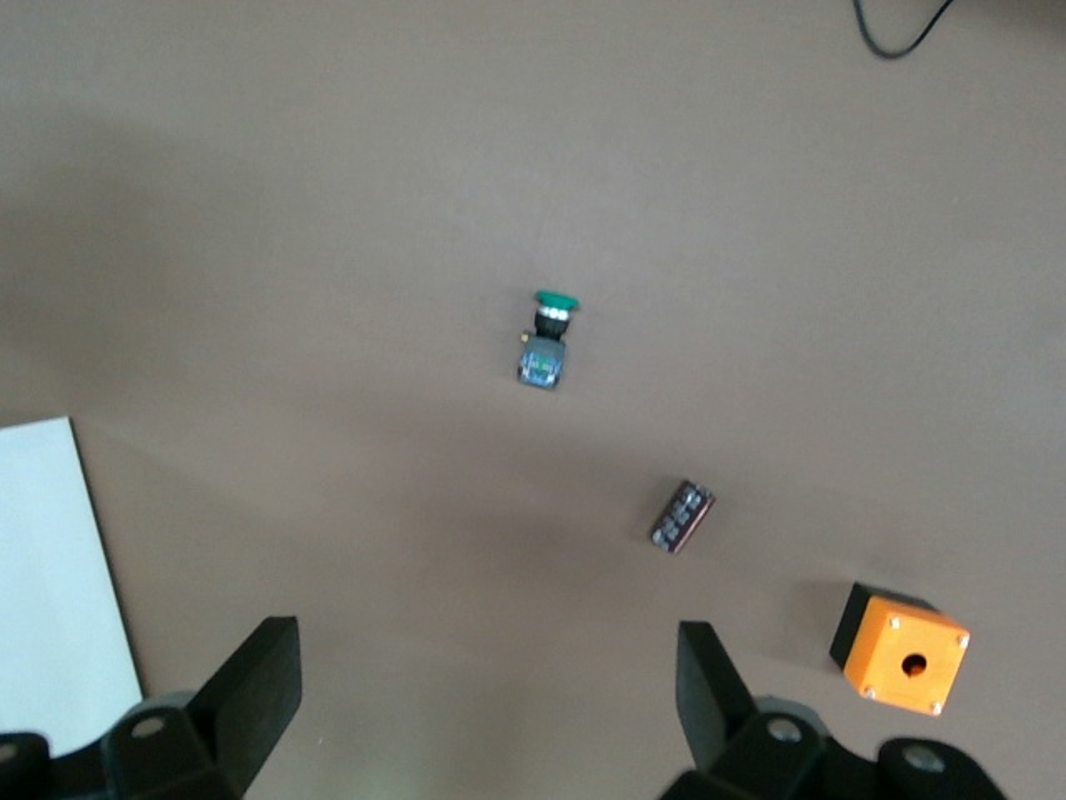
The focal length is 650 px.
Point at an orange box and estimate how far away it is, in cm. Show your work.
Pixel: (896, 649)
Edges: (878, 700), (917, 599)
Size in the image = √((917 − 878)² + (700 − 599)²) = 108 px
Physical size ≈ 9.5 cm
Depth = focal length × physical size / size in the image = 650 × 9.5 / 108 = 57.2 cm
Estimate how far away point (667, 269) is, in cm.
55.6
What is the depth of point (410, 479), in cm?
58.8
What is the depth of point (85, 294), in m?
0.574
